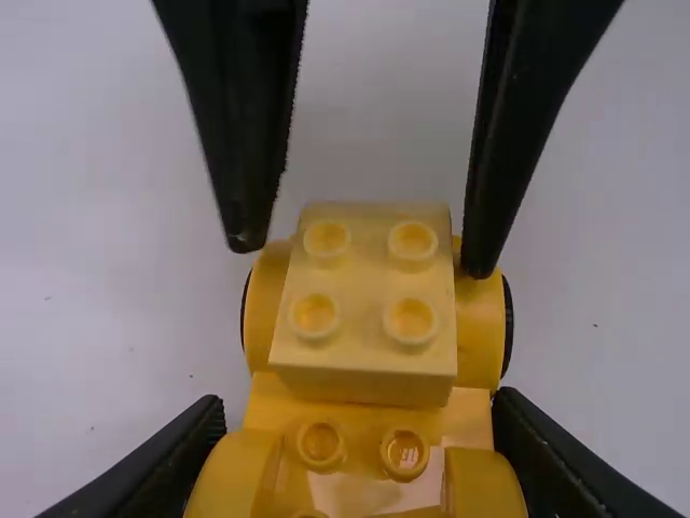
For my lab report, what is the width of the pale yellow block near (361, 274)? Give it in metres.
0.032 metres wide.
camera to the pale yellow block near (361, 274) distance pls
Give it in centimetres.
The camera is 8.0 centimetres from the pale yellow block near (361, 274).
